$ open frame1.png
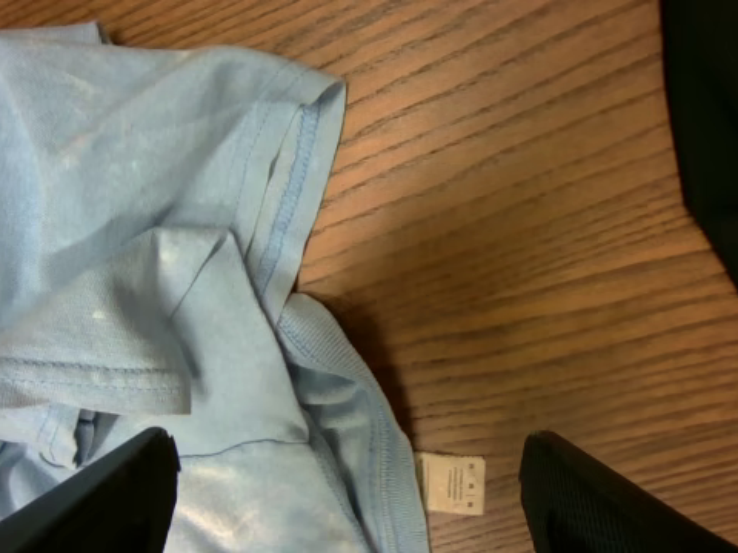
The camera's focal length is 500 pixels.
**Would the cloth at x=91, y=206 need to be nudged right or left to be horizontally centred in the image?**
Right

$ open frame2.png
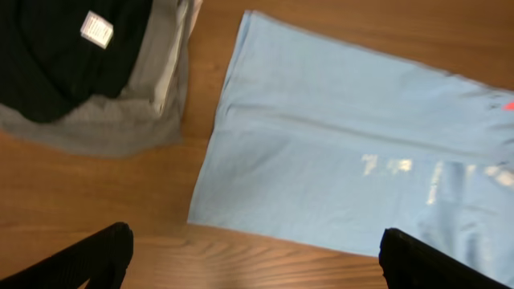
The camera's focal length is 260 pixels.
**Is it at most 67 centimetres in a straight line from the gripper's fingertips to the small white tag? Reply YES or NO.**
YES

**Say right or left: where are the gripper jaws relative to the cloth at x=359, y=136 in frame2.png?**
Left

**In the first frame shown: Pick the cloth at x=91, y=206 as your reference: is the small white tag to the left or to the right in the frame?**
Right

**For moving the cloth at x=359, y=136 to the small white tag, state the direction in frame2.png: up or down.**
Up

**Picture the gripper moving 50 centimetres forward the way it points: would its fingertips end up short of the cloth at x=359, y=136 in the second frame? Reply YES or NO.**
NO

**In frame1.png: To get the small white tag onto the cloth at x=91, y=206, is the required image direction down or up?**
Up

